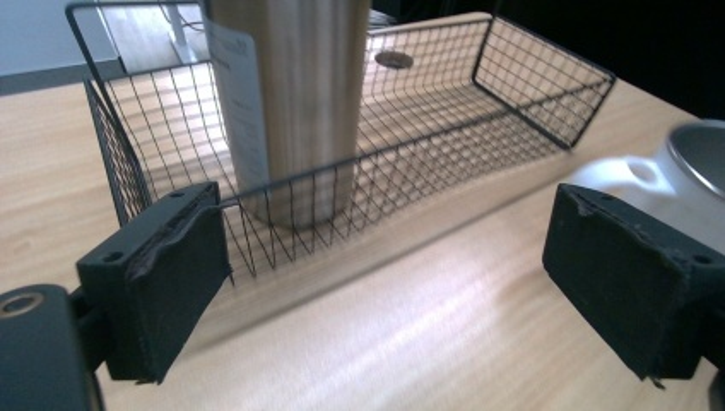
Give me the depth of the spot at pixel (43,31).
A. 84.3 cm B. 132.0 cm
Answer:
B. 132.0 cm
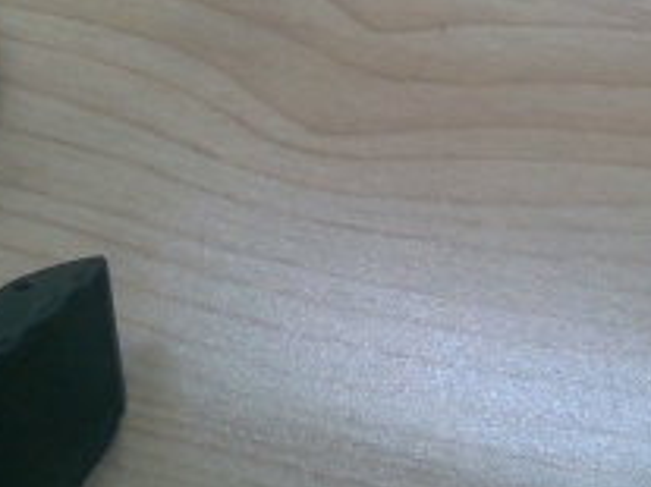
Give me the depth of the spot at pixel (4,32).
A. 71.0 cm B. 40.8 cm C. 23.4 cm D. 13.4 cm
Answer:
D. 13.4 cm
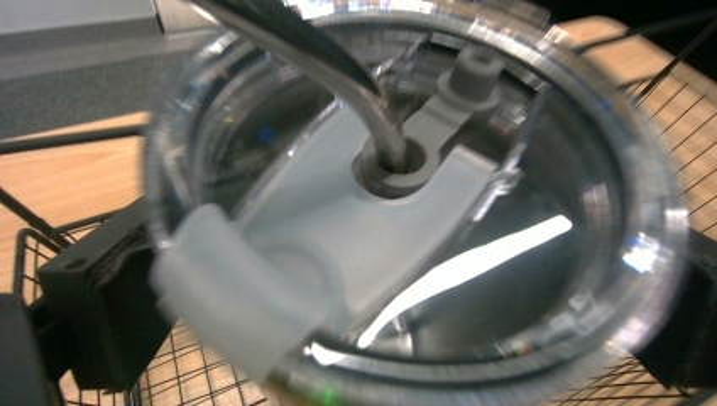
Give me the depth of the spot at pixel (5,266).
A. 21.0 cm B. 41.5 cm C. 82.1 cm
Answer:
A. 21.0 cm
